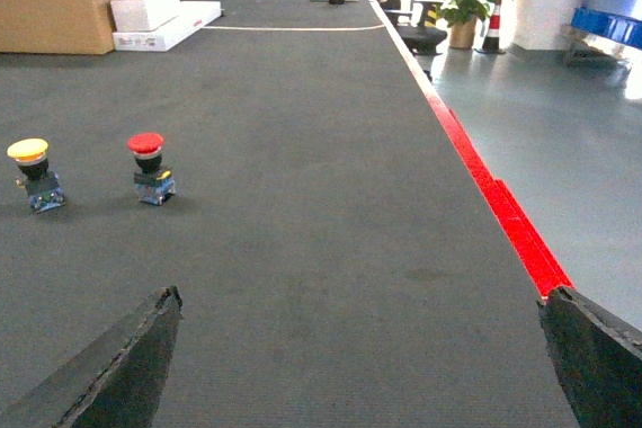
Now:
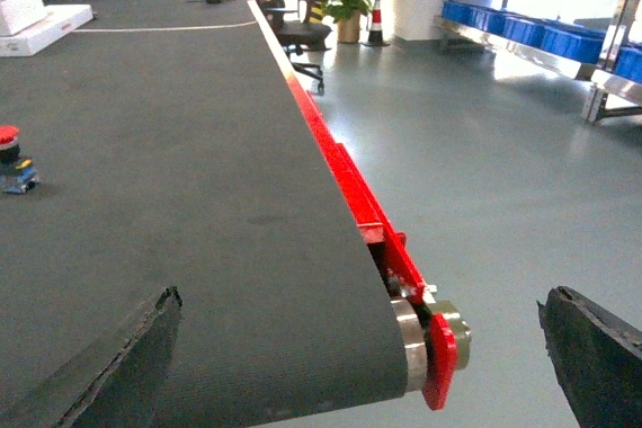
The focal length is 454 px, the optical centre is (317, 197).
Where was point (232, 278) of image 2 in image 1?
[393, 351]
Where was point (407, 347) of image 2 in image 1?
out of view
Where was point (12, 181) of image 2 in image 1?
[151, 192]
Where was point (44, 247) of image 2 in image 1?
[182, 275]
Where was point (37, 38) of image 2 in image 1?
[172, 34]
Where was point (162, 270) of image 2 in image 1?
[311, 327]
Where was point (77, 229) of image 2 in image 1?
[215, 257]
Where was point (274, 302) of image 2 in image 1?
[449, 395]
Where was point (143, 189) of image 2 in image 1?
[282, 215]
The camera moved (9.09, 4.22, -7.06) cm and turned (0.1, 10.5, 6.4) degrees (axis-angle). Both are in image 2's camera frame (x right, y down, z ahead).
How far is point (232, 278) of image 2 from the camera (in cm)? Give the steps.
In image 1: (393, 351)
Lens distortion: small
Corrected for the turn = (393, 351) rotated by (-0.1, -10.5, -6.4) degrees = (326, 345)
Shift in x = 326 - 232 = 94 px
Pixels from centre = 326 - 317 = 9 px
Depth = (focal length * move right - pixels from centre * move ahead) / shift = (454 * 9.09 - 9 * (-7.06)) / 94 = (4126.86 - (-63.54)) / 94 = 4190.4 / 94 = 44.6 cm
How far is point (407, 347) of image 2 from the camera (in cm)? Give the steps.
In image 1: out of view, so can't triangulate
Depth by eye: about 39.7 cm
